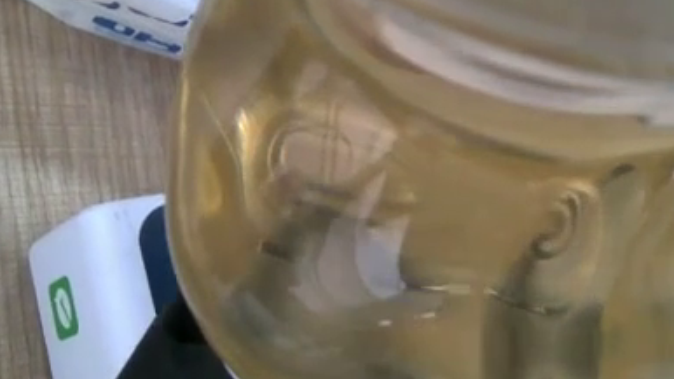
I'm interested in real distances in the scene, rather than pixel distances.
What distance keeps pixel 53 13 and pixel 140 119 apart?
1.89 inches

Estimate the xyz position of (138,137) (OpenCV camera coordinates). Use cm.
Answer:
(-7.8, -2.1, 23.4)

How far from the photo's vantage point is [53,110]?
0.217 m

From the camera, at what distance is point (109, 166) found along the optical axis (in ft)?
0.731

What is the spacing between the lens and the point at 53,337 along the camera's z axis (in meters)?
0.180

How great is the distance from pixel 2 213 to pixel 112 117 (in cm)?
5.4

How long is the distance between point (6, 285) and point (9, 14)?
0.325ft

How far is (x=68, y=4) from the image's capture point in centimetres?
19.7

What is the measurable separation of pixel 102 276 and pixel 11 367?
0.053 metres

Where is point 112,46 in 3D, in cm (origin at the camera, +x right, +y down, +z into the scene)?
(-8.9, -5.8, 23.8)

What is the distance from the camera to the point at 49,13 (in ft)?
0.743

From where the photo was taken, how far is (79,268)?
167 mm

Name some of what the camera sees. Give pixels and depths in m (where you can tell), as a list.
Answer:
- bottle (526, 233)
- scanner (88, 303): 0.164 m

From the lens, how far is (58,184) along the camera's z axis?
210 mm

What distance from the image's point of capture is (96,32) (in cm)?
22.3
